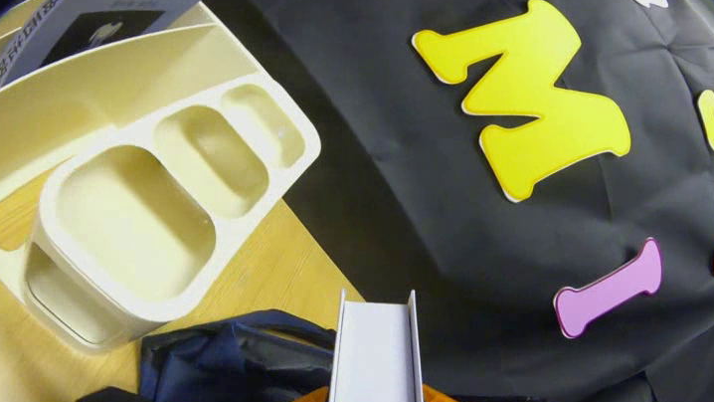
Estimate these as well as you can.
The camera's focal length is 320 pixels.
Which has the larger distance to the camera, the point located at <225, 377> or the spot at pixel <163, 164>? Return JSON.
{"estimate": "point located at <225, 377>"}
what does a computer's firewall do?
blocks unwanted network traffic
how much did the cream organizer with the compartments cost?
i can't tell what it cost from a photo.
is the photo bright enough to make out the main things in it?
yes, it's lit well enough that the main things are easy to make out.
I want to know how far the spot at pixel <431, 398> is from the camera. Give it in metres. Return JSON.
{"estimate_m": 0.107}
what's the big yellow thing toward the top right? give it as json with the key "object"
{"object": "letter m cutout"}
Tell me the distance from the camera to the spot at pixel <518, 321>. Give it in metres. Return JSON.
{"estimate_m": 0.522}
